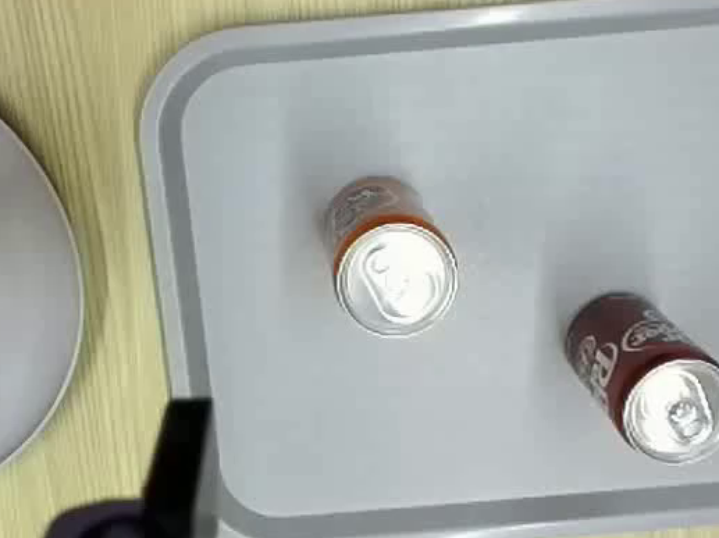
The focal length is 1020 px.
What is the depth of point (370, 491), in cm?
60.7
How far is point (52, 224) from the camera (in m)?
0.547
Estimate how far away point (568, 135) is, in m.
0.541
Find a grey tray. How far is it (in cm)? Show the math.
Location: (662, 145)
Edges: (534, 4), (579, 531)
Size in pixels = √((579 − 534)² + (531 − 4)²) = 529 px
Actual size ≈ 30.2 cm
Distance = focal length × actual size / size in pixels = 1020 × 30.2 / 529 = 58.2 cm
